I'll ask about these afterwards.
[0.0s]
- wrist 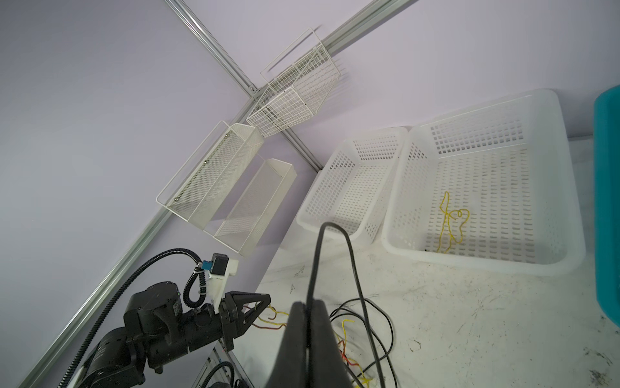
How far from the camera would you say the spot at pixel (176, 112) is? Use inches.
26.9 inches
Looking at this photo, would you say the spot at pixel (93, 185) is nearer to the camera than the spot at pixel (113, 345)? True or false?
False
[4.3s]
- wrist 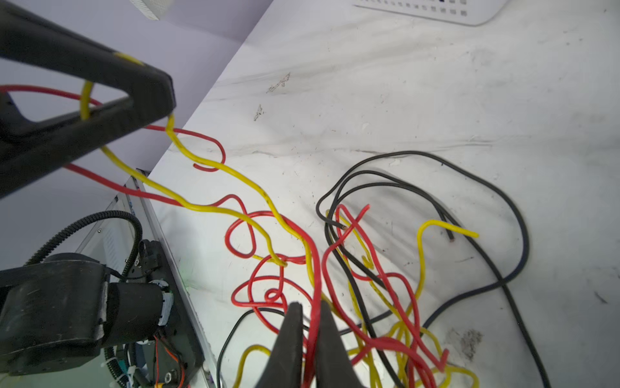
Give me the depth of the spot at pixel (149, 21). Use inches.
14.6 inches
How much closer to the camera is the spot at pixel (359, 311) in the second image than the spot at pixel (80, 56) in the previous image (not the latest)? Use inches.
14.4 inches
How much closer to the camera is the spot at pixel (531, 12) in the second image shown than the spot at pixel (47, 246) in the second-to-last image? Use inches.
12.5 inches
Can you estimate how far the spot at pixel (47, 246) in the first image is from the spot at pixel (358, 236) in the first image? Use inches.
29.1 inches
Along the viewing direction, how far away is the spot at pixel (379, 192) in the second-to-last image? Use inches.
20.6 inches
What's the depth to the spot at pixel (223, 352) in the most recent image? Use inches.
9.1 inches
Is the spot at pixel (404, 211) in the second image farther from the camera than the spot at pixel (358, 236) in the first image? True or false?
False
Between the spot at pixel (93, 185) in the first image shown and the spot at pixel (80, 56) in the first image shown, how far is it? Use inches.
12.1 inches
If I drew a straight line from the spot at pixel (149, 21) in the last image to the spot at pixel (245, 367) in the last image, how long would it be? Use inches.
19.8 inches
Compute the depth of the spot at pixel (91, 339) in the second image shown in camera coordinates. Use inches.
7.7 inches
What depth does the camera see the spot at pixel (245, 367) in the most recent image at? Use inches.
8.5 inches
